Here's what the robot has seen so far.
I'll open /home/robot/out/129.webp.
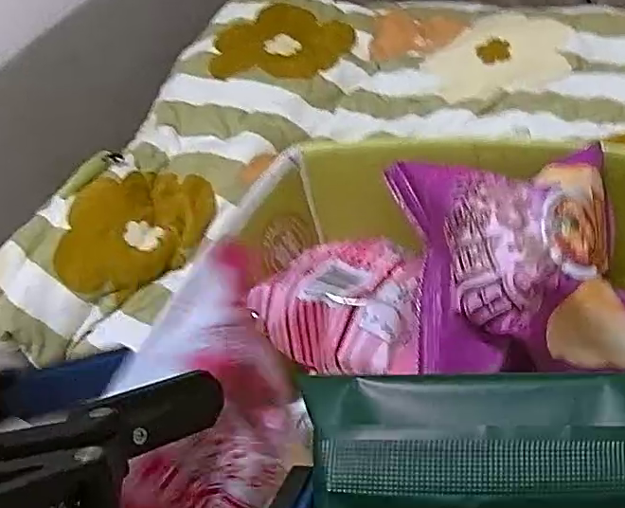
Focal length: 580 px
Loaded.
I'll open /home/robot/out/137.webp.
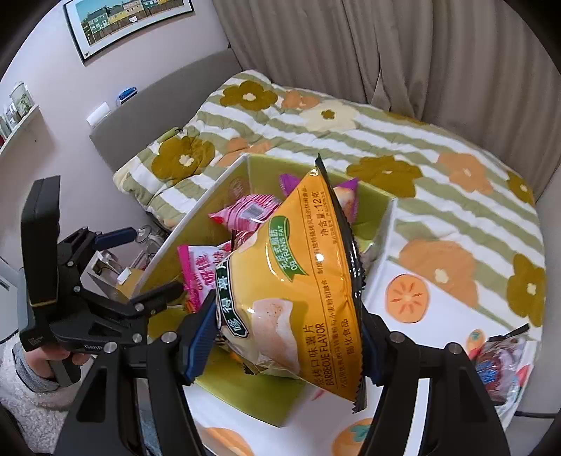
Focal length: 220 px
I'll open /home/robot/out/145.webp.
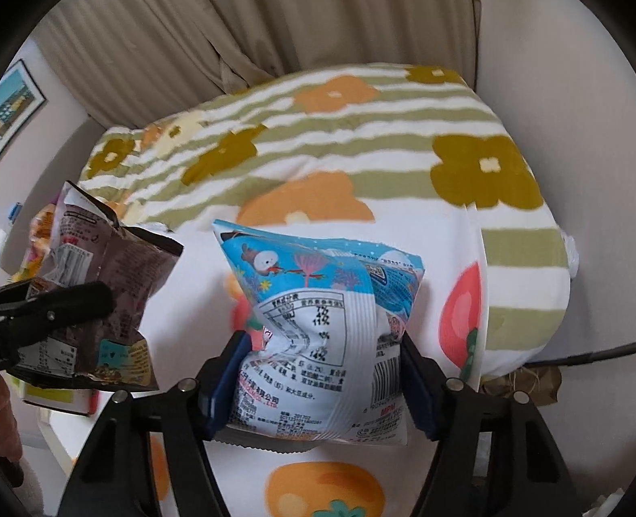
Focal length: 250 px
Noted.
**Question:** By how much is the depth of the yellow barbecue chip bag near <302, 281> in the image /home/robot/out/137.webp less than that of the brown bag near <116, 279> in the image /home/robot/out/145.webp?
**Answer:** 0.022 m

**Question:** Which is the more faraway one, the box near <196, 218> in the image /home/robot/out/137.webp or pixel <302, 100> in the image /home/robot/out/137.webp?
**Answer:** Pixel <302, 100> in the image /home/robot/out/137.webp

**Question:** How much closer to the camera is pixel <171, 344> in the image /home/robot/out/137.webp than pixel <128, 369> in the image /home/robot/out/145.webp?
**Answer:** 0.029 m

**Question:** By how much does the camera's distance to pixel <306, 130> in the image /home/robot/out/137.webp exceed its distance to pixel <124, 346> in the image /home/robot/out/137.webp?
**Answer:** 0.793 m

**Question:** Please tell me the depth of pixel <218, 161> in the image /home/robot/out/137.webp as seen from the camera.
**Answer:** 0.842 m

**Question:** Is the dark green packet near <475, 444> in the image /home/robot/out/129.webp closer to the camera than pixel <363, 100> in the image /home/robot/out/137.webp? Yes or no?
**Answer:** Yes

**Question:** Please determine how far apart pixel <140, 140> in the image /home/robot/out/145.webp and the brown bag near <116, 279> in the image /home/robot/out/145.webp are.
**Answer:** 1.330 m

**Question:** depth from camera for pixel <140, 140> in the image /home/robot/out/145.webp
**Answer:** 0.939 m

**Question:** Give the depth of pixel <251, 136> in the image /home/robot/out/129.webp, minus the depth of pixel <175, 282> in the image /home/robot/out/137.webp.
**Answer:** 0.854 m

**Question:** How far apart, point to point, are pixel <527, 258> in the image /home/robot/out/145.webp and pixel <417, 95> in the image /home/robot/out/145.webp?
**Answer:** 0.593 m

